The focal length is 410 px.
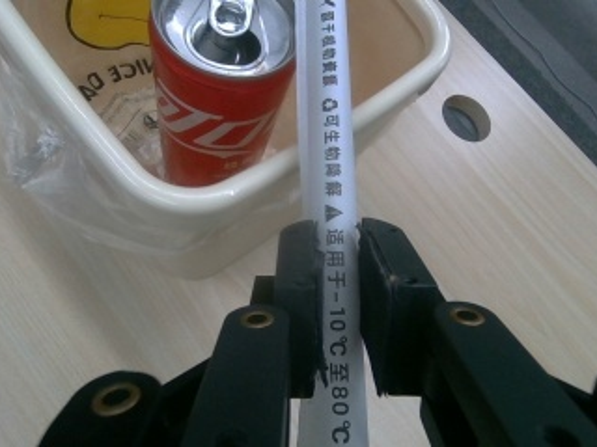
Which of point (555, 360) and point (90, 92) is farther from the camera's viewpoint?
point (555, 360)

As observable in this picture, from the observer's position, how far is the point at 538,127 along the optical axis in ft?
1.266

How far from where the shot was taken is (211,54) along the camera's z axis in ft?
0.464

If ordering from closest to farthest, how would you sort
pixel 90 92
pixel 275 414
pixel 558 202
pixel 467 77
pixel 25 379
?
pixel 275 414 < pixel 25 379 < pixel 90 92 < pixel 558 202 < pixel 467 77

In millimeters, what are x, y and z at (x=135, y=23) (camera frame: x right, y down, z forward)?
(-97, -119, 239)

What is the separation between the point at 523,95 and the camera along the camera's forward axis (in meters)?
0.395

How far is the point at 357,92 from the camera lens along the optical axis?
235mm

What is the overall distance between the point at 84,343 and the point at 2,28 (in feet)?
0.563

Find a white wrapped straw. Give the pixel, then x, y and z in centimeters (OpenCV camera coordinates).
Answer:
[329,159], at (0.8, -1.6, 10.1)

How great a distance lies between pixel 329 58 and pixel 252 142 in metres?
0.077

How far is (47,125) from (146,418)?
16.0 cm

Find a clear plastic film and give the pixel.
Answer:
[25,148]

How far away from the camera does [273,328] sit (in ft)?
0.223

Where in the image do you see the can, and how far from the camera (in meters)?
(217, 92), 0.144 meters

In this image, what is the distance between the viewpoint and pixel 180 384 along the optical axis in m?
0.065

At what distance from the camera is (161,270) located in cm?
25.9

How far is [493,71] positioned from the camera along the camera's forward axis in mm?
396

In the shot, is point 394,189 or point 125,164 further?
point 394,189

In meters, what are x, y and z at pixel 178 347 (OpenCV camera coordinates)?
(-0.073, 0.076, 0.247)

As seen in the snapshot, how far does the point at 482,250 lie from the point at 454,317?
0.279m

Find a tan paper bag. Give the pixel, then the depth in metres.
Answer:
(92, 56), 0.239 metres
